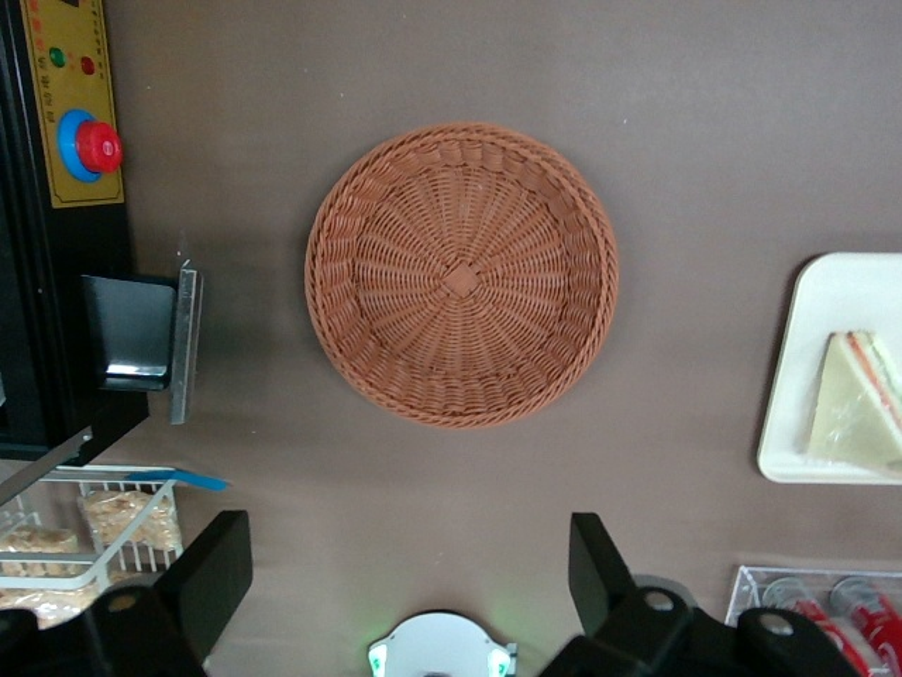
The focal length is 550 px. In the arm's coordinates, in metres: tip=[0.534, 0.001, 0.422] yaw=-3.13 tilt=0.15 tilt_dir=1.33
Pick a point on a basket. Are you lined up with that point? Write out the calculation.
Basket: pixel (462, 275)
Going straight down, the gripper lands at: (455, 273)
Offset right in the picture ~ 0.007 m
Offset up in the picture ~ -0.002 m
Picture right, in the arm's axes = (cos(yaw), sin(yaw)) = (cos(-3.13), sin(-3.13)) = (-1.000, -0.012)
Picture up, in the arm's axes = (-sin(yaw), cos(yaw)) = (0.012, -1.000)
Move = offset right * picture right + offset up * picture up = 0.007 * (-1.000, -0.012) + (-0.002) * (0.012, -1.000) = (-0.007, 0.002) m
New position = tip + move = (0.534, 0.001) + (-0.007, 0.002) = (0.527, 0.003) m
Length of the move = sqrt((-0.007)**2 + 0.002**2) = 0.007 m
Lined up (within 0.02 m)? 0.007 < 0.02, so yes
